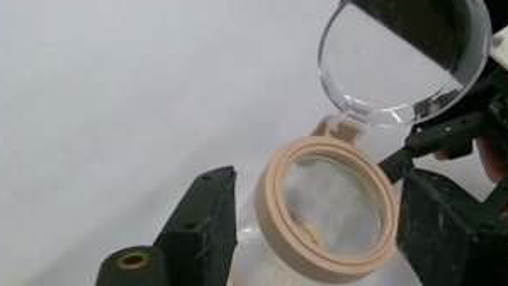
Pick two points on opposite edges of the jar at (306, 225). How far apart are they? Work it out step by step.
Real size ≈ 7.0 cm
Opposite edges: (272, 160), (338, 285)
Apparent size = sqrt((338 - 272)^2 + (285 - 160)^2) = 141 px
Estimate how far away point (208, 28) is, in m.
0.35
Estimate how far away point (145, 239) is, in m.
0.24
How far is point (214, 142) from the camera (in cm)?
29.3
